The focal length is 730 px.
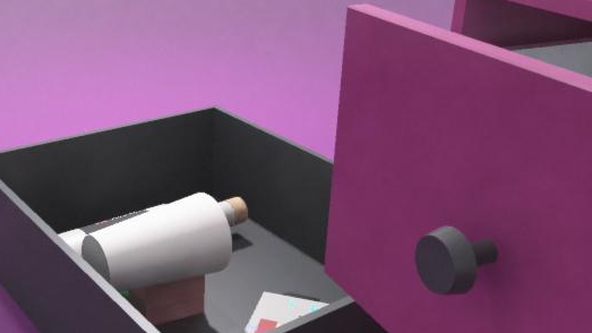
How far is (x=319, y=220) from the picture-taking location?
76.9cm

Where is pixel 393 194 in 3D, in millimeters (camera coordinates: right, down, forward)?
(47, 13, 359)

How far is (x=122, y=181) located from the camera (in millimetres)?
822

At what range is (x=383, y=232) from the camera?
371 millimetres

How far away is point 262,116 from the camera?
1.22 m

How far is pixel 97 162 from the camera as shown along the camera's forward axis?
0.79m

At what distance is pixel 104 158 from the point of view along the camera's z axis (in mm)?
795

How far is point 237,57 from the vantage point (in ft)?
5.09

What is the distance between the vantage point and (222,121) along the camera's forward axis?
867 millimetres

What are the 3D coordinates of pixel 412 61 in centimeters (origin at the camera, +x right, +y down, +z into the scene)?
(5.1, -4.6, 33.2)

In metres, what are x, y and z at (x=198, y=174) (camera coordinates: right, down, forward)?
(-0.120, 0.010, 0.893)

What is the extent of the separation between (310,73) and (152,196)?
67.9 cm

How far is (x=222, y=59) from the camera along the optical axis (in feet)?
5.02
